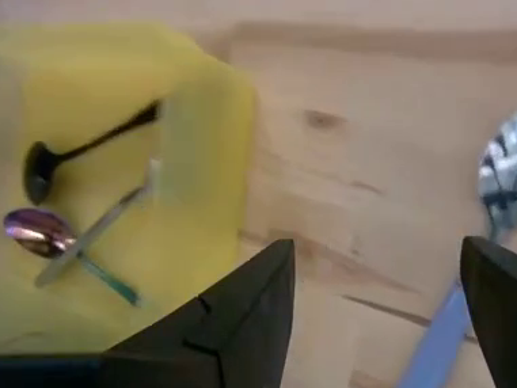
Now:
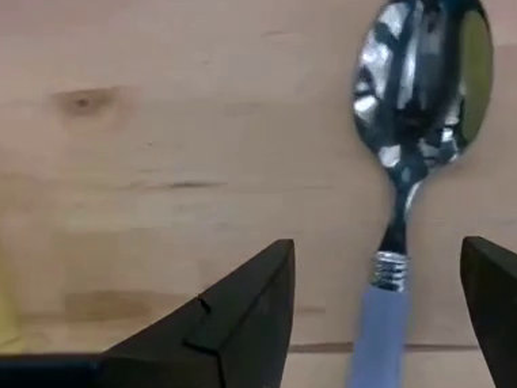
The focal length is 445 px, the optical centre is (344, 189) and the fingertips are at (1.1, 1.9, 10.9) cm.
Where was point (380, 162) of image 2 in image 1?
[486, 208]
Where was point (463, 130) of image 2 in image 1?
out of view
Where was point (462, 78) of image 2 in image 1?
out of view
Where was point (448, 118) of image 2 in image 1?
out of view
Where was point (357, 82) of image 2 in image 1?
[484, 157]
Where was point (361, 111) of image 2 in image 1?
[483, 175]
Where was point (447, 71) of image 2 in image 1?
out of view
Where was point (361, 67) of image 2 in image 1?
[488, 149]
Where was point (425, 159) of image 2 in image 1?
[512, 215]
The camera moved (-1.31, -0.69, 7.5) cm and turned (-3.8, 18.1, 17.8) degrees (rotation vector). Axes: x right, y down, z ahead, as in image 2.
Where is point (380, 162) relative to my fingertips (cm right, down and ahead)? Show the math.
Same point in image 1: (486, 208)
Lens distortion: small
Corrected for the turn = (486, 208) rotated by (3.8, -18.1, -17.8) degrees = (338, 157)
Disparity in x = 338 - 380 = -42 px
Pixels from centre = 338 - 344 = -6 px
Depth = (focal length * move right - pixels from centre * move ahead) / disparity = (445 * (-1.31) - (-6) * 7.5) / (-42) = (-582.95 - (-45)) / (-42) = -537.95 / (-42) = 12.8 cm
Right of the camera = (x - centre x) * depth / focal length = (380 - 344) * 12.8 / 445 = 1.0 cm
Down from the camera = (y - centre y) * depth / focal length = (162 - 189) * 12.8 / 445 = -0.8 cm
Offset = (right, down, depth) - fingertips = (1.0, -0.8, 12.8) - (1.1, 1.9, 10.9) = (-0.1, -2.7, 1.9) cm
Would the fingertips close on that exact spot? no
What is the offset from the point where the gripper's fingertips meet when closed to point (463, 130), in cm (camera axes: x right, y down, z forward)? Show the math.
Same point in image 1: out of view, so can't triangulate
Estimated depth ~ 11.9 cm
Right of the camera = (x - centre x) * depth / focal length = (463 - 344) * 11.9 / 445 = 3.2 cm
Down from the camera = (y - centre y) * depth / focal length = (130 - 189) * 11.9 / 445 = -1.6 cm
Offset = (right, down, depth) - fingertips = (3.2, -1.6, 11.9) - (1.1, 1.9, 10.9) = (2.1, -3.5, 1.0) cm
Would the fingertips close on that exact spot? no
